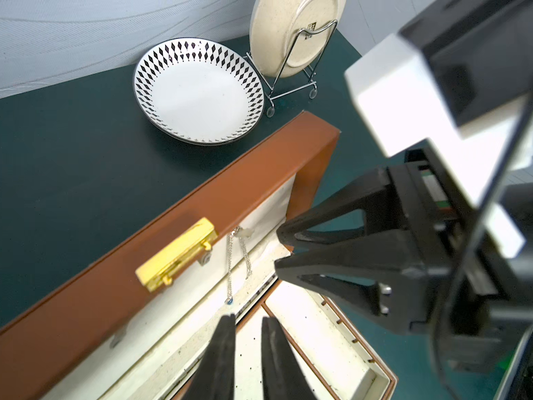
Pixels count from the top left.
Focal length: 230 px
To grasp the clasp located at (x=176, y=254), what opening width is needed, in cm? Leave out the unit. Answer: 1.1
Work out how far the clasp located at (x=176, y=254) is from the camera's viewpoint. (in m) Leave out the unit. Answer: 0.090
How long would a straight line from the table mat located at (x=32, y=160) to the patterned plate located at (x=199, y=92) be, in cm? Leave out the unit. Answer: 25.7
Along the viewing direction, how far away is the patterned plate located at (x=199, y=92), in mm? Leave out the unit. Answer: 403
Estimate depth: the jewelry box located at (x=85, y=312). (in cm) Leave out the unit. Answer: 8.4
